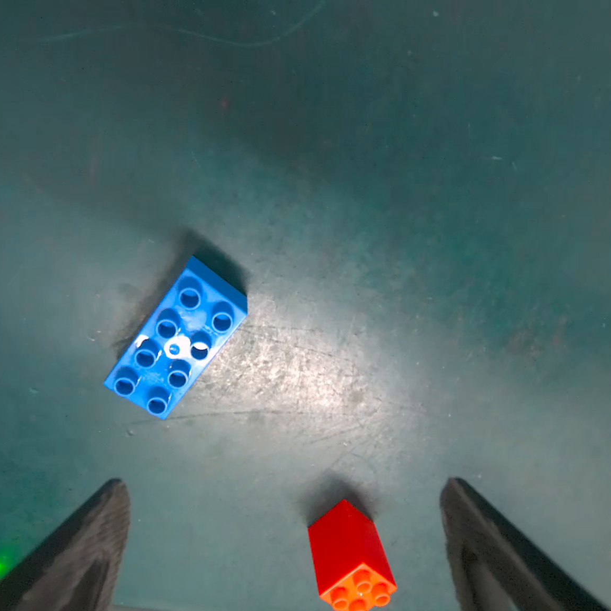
wrist-cam gripper alignment to the small red brick at (353, 559):
4 cm to the right, then 11 cm down
fingertips to the loose blue brick at (177, 335):
4 cm to the left, then 1 cm up, then 6 cm forward
fingertips to the small red brick at (353, 559) along approach axis:
5 cm
